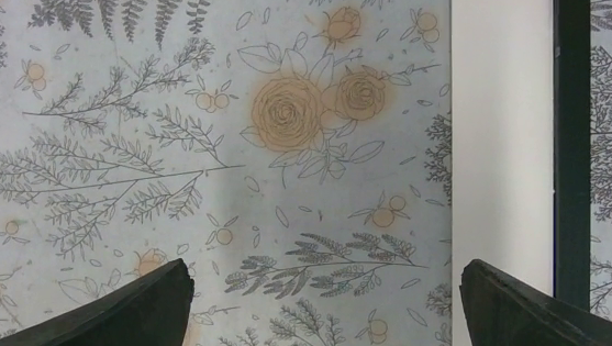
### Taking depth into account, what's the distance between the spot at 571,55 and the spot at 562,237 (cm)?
9.1 cm

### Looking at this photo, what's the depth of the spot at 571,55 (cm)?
23.5 cm

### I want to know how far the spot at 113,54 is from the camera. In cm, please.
28.6 cm

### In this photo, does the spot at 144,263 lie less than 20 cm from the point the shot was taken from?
no

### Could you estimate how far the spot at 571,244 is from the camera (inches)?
9.1 in

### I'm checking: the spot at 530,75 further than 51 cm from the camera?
no

